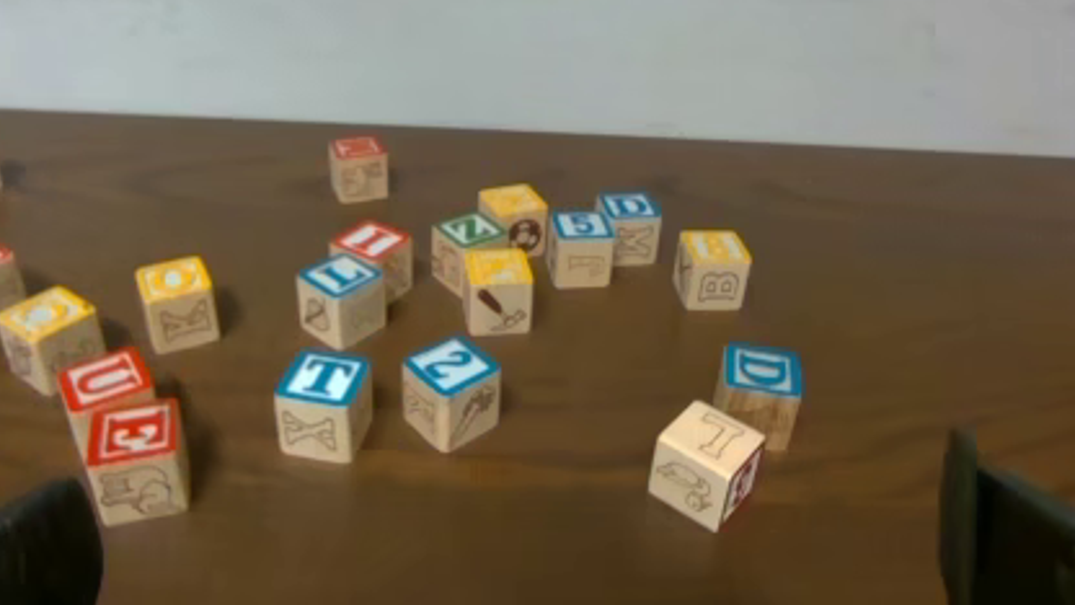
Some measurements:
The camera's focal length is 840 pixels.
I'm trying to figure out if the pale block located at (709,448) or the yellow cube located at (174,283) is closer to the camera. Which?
pale block

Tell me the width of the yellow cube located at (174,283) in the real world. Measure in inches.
1.2

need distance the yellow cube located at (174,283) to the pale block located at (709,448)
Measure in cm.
24.3

